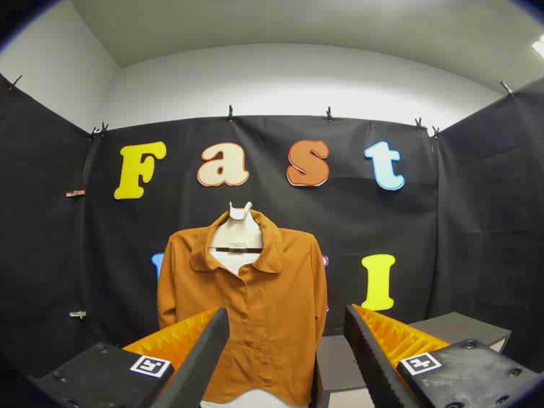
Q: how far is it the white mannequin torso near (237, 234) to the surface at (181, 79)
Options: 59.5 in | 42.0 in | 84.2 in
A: 59.5 in
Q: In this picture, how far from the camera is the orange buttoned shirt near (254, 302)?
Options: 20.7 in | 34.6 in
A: 20.7 in
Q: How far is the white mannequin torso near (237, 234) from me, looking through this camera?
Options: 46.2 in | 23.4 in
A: 23.4 in
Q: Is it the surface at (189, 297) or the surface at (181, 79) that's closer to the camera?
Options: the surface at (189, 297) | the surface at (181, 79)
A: the surface at (189, 297)
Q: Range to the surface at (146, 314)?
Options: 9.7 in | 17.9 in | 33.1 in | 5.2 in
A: 33.1 in
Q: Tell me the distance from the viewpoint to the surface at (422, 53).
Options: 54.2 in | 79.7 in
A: 54.2 in
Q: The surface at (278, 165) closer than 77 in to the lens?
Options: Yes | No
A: Yes
